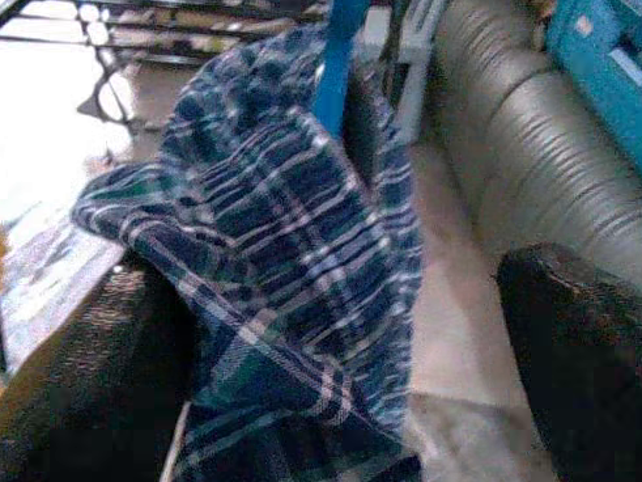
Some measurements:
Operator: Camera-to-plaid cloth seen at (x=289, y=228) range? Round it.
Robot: about 11 centimetres
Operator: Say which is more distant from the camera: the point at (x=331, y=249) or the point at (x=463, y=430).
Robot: the point at (x=463, y=430)
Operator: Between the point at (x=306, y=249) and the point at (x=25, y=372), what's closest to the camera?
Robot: the point at (x=25, y=372)
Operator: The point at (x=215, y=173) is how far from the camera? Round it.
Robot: about 11 centimetres
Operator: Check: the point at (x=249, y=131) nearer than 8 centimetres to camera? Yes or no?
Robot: no
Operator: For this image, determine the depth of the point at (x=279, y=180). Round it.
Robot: about 11 centimetres
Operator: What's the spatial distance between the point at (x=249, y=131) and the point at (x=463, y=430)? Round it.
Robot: about 86 centimetres
